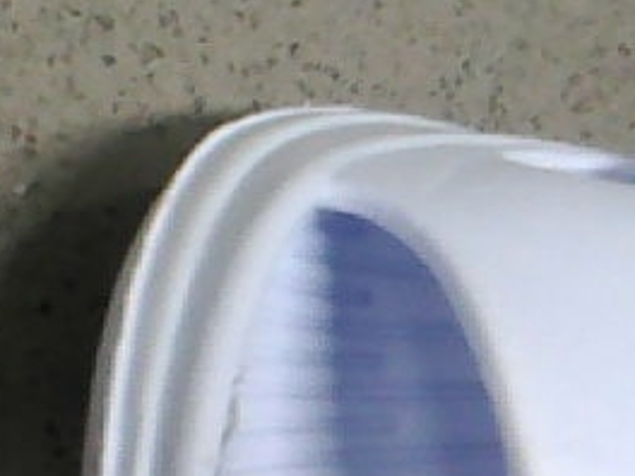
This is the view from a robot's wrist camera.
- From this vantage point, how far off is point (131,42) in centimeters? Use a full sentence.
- Point (131,42) has a depth from the camera of 16.8 cm.
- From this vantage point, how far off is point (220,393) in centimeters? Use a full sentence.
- Point (220,393) has a depth from the camera of 10.2 cm.
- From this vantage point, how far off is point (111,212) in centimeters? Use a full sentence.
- Point (111,212) has a depth from the camera of 15.7 cm.
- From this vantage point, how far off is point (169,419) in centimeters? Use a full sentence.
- Point (169,419) has a depth from the camera of 10.0 cm.
